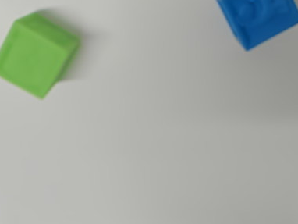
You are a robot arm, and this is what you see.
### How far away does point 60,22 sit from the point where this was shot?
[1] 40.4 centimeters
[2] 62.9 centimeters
1

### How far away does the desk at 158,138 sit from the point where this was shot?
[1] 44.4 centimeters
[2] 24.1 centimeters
1

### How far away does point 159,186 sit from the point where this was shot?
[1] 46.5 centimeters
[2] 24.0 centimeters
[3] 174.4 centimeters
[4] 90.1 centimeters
1

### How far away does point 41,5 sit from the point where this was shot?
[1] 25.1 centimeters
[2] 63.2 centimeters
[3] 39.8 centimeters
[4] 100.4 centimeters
3

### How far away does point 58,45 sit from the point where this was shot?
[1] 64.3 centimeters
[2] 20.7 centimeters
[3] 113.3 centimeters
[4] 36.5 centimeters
4

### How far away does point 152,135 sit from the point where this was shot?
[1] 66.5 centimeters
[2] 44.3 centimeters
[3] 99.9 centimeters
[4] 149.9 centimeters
2

